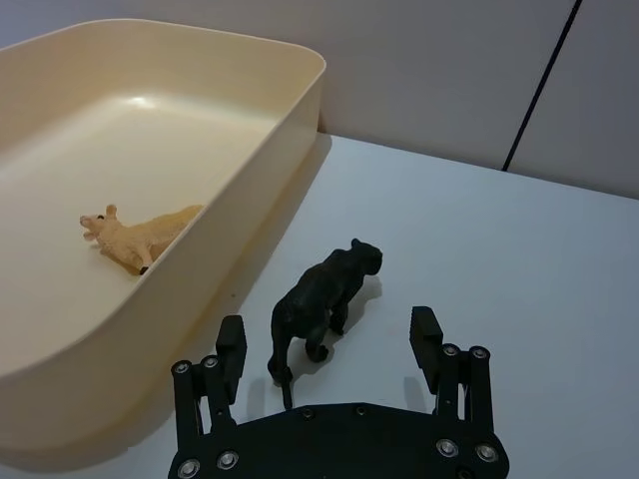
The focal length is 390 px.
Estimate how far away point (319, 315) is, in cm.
19.1
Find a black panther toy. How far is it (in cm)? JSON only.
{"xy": [319, 300], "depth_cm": 19.2}
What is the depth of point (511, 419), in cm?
20.5
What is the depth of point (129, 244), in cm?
24.7
